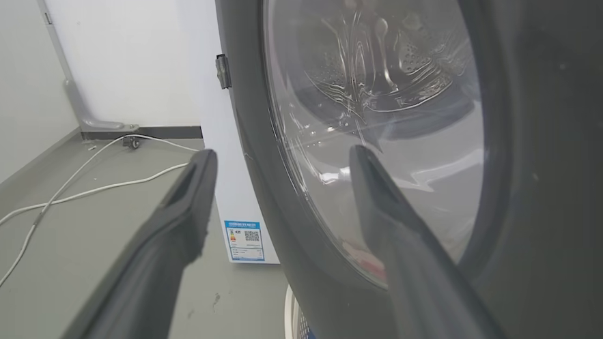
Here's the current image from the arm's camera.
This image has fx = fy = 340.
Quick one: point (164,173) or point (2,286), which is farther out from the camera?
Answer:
point (164,173)
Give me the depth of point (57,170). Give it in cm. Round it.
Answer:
111
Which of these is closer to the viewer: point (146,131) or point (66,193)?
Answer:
point (66,193)
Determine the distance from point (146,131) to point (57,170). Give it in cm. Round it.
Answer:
31
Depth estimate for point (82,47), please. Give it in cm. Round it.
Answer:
106
